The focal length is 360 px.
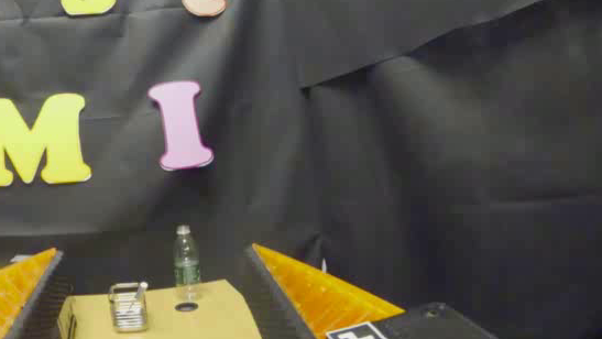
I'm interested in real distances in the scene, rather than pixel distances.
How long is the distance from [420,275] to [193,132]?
83.0cm

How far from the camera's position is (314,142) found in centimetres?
119.3

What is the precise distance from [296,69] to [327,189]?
475 mm

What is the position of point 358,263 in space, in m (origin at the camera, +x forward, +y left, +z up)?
(1.058, -0.196, -0.321)

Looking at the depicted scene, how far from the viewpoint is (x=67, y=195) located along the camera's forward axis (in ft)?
2.848

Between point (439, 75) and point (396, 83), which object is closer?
point (439, 75)

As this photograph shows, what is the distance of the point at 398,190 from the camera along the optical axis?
92.4 centimetres

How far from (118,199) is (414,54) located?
936 millimetres

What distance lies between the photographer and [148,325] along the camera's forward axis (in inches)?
26.18

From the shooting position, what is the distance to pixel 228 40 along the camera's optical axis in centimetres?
112.8

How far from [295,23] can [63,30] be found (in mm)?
821

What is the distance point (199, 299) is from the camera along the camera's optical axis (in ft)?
2.743

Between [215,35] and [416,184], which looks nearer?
[416,184]

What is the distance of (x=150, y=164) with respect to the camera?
3.279 ft

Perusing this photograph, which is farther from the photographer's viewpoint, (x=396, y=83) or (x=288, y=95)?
(x=288, y=95)

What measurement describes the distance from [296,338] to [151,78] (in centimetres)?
111.4

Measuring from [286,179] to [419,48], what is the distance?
0.620 metres

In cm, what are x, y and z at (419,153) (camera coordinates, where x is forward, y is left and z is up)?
(85.3, -30.2, 3.1)

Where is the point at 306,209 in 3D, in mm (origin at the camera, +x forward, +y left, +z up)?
(1190, -24, -150)

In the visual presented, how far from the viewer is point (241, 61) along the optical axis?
3.843 ft

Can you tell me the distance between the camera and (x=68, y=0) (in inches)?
34.53
